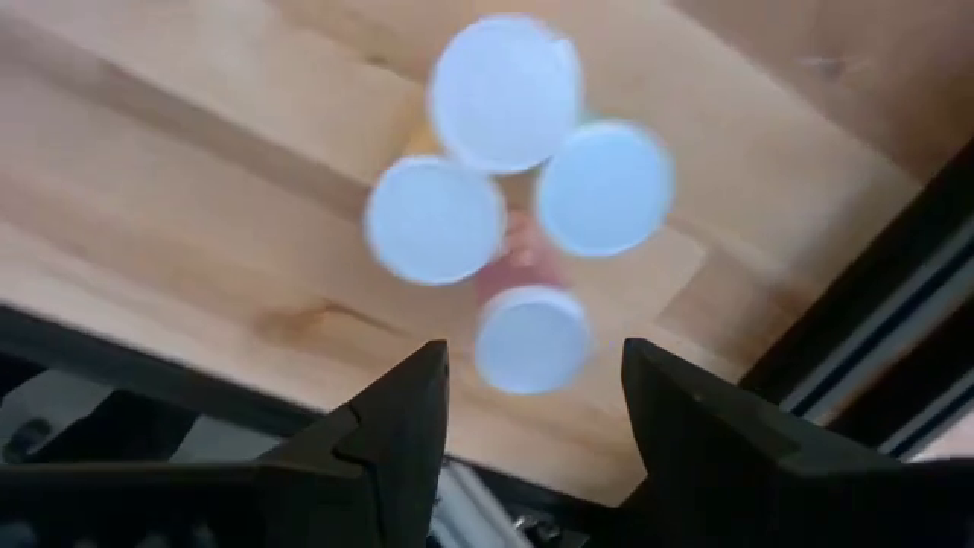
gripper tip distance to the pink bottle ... 0.5 cm
